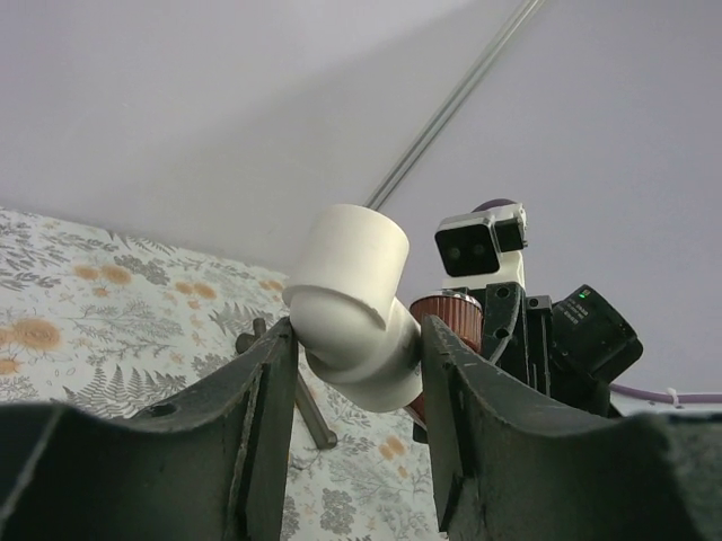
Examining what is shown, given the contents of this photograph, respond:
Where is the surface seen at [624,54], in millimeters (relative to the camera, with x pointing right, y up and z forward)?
(490, 415, 835)

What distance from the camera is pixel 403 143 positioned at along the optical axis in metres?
1.007

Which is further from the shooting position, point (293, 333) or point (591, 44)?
point (591, 44)

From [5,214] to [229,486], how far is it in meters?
0.678

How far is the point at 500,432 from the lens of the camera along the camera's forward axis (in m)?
0.064

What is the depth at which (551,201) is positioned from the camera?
2.833 feet

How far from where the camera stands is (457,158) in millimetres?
986

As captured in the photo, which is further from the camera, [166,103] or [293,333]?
[166,103]

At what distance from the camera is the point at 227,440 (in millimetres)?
70

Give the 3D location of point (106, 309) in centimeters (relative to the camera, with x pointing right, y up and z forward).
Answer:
(-32.9, -4.7, 55.3)

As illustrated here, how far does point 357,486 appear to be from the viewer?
0.593 meters

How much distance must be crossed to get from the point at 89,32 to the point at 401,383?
601 mm

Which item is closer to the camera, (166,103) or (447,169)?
(166,103)

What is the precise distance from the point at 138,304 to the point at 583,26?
968 millimetres

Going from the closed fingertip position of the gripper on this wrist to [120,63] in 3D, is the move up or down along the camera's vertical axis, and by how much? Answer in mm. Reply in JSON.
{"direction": "up", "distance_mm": 287}

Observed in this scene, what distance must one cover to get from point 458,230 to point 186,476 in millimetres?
275

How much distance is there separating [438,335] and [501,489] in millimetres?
64

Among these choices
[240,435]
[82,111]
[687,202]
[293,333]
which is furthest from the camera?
[687,202]

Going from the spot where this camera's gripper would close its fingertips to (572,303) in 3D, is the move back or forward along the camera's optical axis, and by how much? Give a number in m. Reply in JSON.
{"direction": "forward", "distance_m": 0.192}

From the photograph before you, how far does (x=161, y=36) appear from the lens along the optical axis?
1.870 ft

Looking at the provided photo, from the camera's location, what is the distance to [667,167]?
766 mm

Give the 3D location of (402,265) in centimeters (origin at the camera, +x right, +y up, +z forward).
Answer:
(1.2, 0.2, 14.9)

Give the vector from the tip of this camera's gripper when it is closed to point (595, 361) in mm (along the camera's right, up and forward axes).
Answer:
(172, -48, 180)

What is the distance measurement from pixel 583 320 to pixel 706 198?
0.587 metres

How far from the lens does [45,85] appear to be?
52.9cm

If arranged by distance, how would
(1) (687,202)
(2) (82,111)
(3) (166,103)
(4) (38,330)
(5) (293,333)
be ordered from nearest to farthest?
(5) (293,333), (4) (38,330), (2) (82,111), (3) (166,103), (1) (687,202)

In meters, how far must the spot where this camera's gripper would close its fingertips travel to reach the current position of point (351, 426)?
0.593
